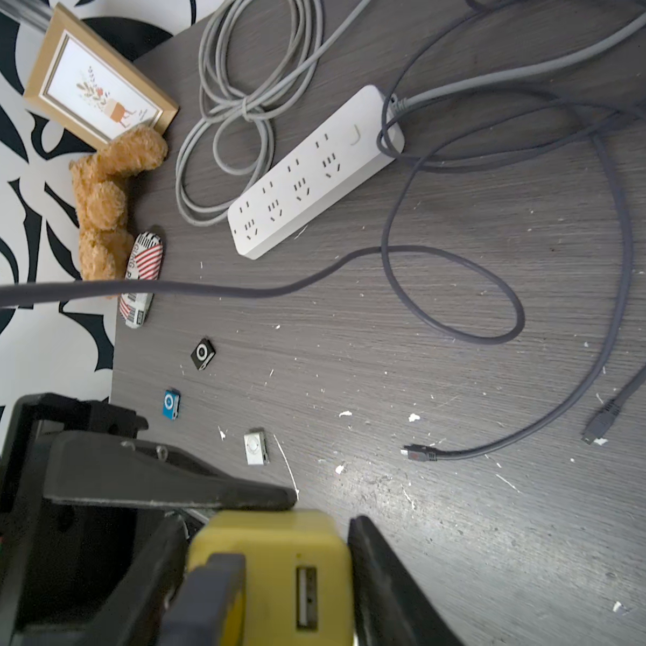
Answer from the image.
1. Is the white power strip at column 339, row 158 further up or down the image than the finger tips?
up
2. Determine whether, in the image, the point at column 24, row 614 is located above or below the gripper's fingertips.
below
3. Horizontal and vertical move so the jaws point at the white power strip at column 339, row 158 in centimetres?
right 7.0 / up 6.5
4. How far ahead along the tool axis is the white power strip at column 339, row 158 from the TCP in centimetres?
36.5
